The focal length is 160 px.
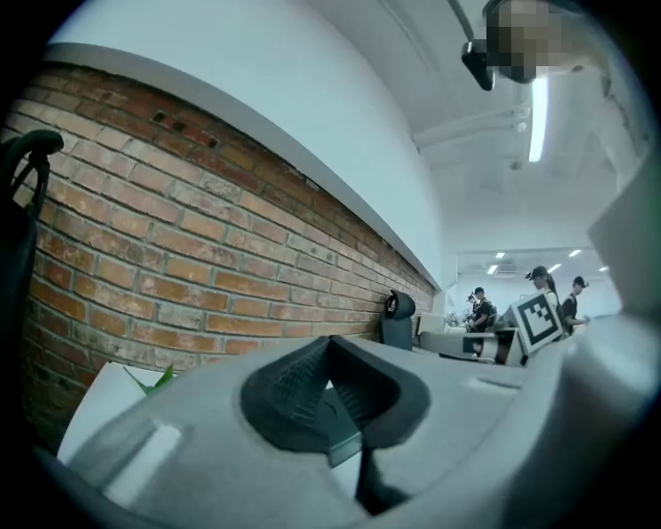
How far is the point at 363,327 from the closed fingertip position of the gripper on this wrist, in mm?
771

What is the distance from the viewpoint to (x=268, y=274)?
17.74 inches

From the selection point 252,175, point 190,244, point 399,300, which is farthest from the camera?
point 399,300

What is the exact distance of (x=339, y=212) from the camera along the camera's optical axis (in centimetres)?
67.0

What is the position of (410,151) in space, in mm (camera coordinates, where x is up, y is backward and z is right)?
(1021, -1165, 756)

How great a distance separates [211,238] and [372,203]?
581 millimetres

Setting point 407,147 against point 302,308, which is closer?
point 302,308

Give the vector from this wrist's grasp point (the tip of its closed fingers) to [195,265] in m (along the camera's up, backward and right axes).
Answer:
(0.046, -0.204, -0.331)

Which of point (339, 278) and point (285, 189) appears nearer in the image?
point (285, 189)

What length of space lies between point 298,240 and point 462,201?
3.288m

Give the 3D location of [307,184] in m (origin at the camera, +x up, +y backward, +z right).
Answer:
(0.292, -0.549, -0.080)

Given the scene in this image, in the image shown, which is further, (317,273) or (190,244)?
(317,273)

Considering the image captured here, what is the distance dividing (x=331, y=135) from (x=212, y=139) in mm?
374

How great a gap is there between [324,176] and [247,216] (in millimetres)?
280

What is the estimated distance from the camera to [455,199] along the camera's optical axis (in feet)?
7.520

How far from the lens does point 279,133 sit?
1.107 feet

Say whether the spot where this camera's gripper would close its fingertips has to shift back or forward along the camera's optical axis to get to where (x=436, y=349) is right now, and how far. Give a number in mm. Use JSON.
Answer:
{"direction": "forward", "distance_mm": 55}

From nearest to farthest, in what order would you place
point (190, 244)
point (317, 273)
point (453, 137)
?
point (190, 244), point (317, 273), point (453, 137)

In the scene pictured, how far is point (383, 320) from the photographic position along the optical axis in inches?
29.75

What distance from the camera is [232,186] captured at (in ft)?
1.223

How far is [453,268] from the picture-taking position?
2.141 m

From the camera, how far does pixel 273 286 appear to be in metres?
0.461

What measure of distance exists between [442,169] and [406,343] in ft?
7.906

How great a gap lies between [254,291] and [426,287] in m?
2.044

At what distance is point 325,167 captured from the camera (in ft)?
1.457

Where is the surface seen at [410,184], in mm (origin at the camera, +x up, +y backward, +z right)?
(592, -1039, 625)

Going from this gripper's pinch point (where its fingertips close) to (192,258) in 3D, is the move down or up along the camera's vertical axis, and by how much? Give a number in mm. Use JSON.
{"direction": "up", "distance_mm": 61}
